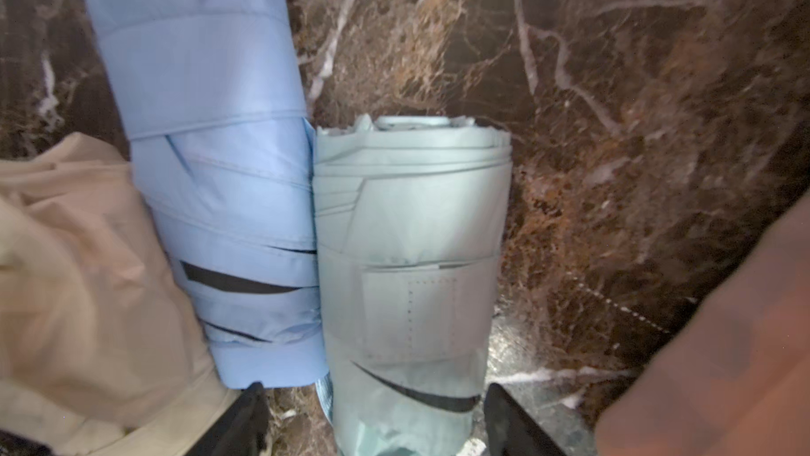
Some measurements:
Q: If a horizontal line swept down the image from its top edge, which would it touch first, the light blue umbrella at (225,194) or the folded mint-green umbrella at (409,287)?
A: the light blue umbrella
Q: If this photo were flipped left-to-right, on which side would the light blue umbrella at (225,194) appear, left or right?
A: right
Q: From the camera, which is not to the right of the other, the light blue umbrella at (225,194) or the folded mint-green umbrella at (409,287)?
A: the light blue umbrella
